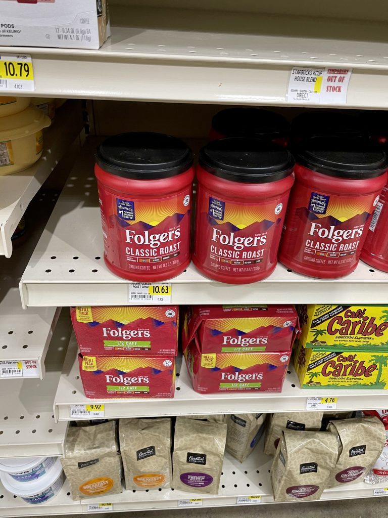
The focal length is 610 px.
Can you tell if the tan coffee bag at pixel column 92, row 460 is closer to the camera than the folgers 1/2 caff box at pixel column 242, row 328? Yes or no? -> no
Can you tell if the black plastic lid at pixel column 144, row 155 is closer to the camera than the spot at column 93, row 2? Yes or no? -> no
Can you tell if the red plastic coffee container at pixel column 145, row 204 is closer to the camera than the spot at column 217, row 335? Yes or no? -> yes
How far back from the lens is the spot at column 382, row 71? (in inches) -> Approximately 24.8 inches.
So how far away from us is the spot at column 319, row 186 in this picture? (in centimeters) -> Roughly 69.1 centimeters.
